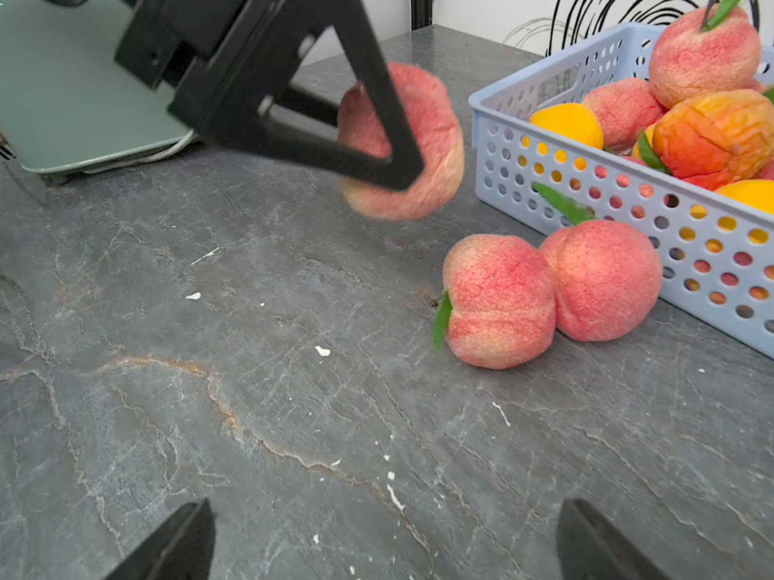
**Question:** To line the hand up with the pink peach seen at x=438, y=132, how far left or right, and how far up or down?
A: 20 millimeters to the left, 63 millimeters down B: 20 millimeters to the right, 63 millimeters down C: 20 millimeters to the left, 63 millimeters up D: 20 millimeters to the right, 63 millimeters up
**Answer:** D

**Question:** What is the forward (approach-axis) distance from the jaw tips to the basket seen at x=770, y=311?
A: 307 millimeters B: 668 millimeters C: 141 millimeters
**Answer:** C

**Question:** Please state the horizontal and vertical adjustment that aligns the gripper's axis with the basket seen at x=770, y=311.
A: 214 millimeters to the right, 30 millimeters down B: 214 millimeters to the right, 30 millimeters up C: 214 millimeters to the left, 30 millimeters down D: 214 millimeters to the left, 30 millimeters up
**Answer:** A

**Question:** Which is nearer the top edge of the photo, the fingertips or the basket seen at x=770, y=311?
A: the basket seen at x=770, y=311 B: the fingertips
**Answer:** A

